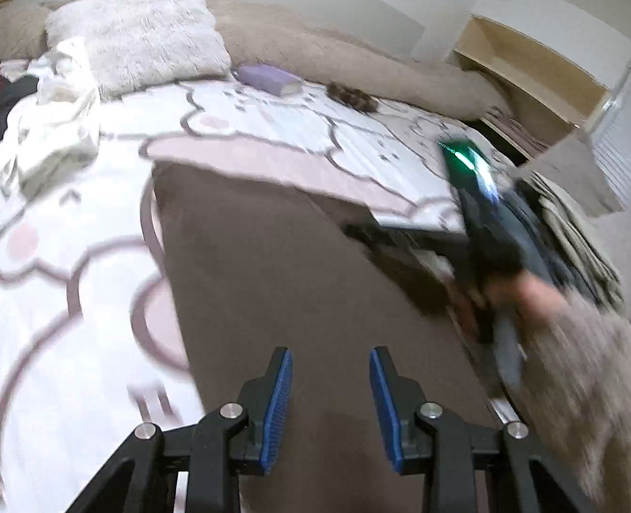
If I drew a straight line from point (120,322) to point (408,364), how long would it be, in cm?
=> Around 22 centimeters.
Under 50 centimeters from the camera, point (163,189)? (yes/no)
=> Yes.
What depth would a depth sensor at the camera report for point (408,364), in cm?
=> Around 21 centimeters.
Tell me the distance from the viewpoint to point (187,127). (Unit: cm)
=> Around 36 centimeters.
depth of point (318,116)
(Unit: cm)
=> Around 55 centimeters.
